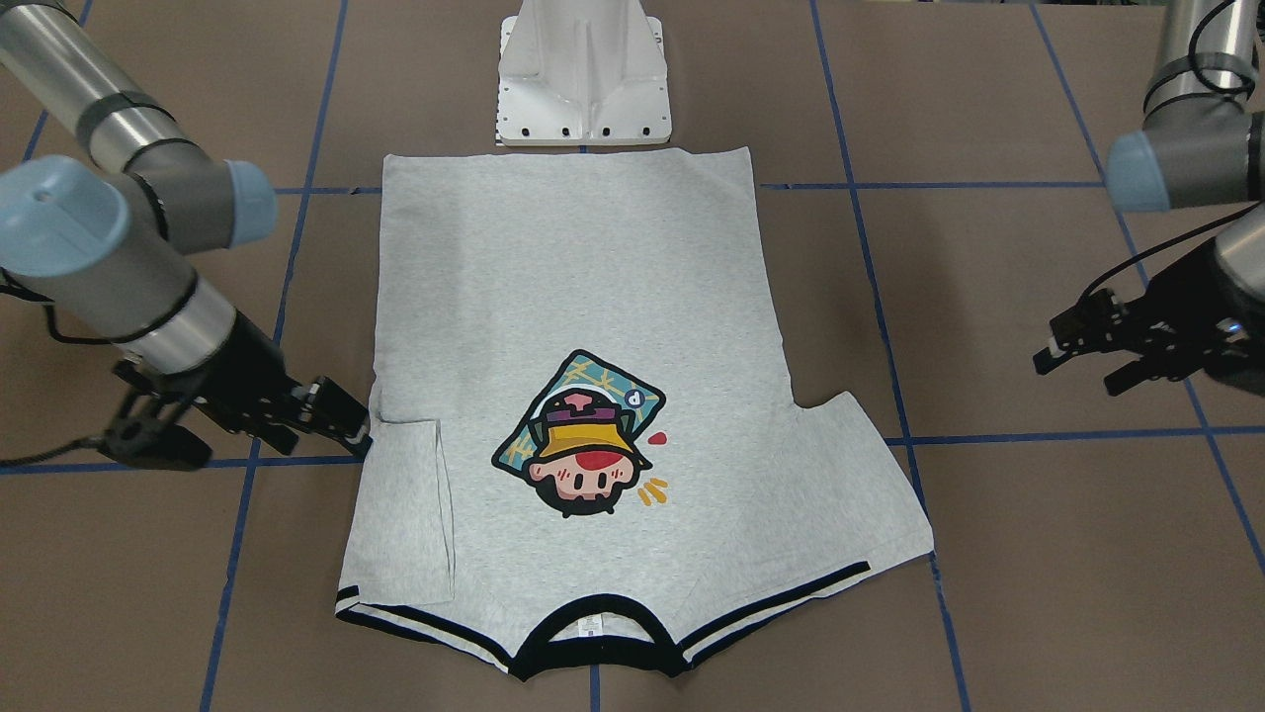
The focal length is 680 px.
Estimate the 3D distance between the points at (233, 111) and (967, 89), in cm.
115.6
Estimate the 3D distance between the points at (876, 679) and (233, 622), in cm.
70.0
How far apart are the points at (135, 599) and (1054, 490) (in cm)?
107.4
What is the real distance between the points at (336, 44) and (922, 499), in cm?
109.9
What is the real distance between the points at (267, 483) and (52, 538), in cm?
23.0
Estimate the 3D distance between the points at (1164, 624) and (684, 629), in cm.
55.3
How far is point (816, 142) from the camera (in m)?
1.062
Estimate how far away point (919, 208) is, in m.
1.014
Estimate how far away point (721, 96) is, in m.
1.086
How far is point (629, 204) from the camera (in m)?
0.990
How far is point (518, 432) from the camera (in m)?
0.840
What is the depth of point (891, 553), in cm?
79.0
